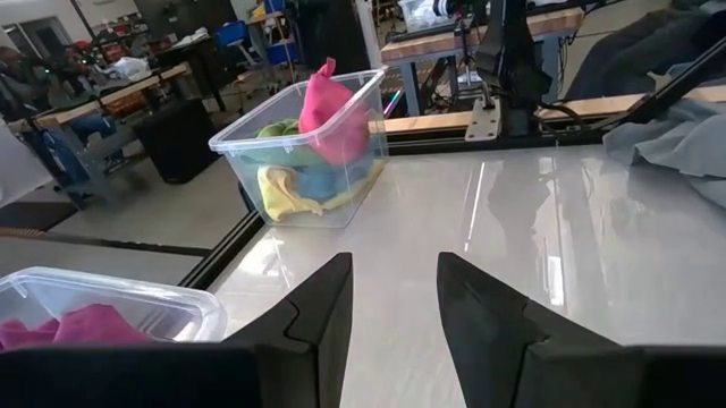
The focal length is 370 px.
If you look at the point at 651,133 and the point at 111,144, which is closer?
the point at 651,133

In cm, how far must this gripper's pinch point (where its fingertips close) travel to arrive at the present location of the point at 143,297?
20.5

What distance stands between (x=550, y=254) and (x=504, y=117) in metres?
0.271

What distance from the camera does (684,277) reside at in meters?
0.325

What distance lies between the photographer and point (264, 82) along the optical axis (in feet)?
16.652

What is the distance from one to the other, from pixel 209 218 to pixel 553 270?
2548 millimetres

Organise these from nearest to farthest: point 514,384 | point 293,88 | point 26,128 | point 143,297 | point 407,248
point 514,384 < point 143,297 < point 407,248 < point 293,88 < point 26,128

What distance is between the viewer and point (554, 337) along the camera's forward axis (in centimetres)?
5.9

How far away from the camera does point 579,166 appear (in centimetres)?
50.8

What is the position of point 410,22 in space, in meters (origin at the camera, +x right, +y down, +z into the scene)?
(0.226, -0.943, 1.859)

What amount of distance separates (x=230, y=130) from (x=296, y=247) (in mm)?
190

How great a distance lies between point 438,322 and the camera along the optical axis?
1.141 feet

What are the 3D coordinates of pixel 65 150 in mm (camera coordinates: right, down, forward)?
(-2572, -490, 3113)

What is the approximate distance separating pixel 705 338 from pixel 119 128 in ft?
13.321

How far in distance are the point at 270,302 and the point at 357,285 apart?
10.5 centimetres

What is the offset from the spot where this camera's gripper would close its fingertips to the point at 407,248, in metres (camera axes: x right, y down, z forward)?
(0.041, 0.032, 0.340)

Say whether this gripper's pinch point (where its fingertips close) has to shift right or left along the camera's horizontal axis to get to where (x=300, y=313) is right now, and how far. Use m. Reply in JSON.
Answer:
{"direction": "left", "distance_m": 0.022}

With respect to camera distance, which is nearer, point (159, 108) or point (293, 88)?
point (293, 88)

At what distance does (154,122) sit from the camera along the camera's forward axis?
3.066 meters

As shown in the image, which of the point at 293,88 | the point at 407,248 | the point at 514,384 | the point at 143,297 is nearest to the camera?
the point at 514,384

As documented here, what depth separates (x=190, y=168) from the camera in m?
3.318

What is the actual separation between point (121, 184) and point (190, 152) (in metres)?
0.918

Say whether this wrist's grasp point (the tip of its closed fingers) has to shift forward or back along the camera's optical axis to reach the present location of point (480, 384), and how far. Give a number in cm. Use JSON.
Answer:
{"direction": "back", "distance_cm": 3.3}

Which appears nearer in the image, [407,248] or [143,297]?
[143,297]

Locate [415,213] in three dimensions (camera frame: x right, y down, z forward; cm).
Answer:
(6.9, 0.9, 50.9)

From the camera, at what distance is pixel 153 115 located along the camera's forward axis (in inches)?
125.47

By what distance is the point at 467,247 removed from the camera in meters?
0.426
